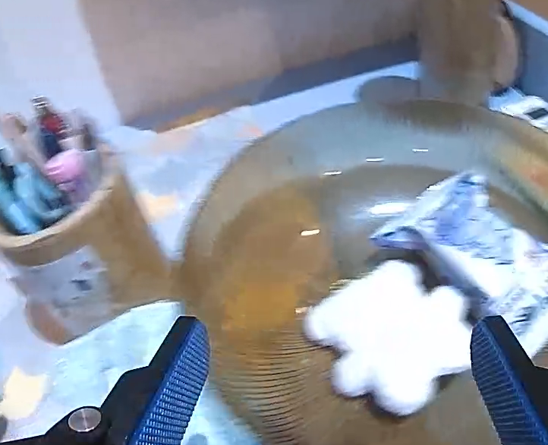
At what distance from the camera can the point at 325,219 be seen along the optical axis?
1.078 ft

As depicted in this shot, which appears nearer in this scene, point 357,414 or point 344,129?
point 357,414

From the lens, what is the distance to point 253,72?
0.521 meters

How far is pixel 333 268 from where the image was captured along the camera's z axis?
314 millimetres

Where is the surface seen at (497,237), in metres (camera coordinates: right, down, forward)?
(0.140, 0.010, 0.271)

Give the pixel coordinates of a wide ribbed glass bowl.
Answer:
(254, 241)

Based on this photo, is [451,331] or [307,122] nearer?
[451,331]

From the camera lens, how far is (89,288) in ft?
0.820

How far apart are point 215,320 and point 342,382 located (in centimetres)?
8.0

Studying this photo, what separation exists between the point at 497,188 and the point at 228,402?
0.267 metres

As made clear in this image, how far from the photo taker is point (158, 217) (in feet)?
1.271

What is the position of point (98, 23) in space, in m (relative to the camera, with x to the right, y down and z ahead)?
(-0.187, -0.200, 0.427)

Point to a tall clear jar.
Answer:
(461,6)

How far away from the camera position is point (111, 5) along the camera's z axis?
419mm

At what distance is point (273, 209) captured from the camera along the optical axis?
31.5 centimetres

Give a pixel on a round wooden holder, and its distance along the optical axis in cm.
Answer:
(61, 231), 22.3 cm

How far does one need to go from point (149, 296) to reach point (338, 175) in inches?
6.31

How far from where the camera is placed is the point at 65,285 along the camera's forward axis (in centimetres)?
24.2

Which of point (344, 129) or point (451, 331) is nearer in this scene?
point (451, 331)

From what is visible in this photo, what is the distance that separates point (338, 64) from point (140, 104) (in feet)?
0.768
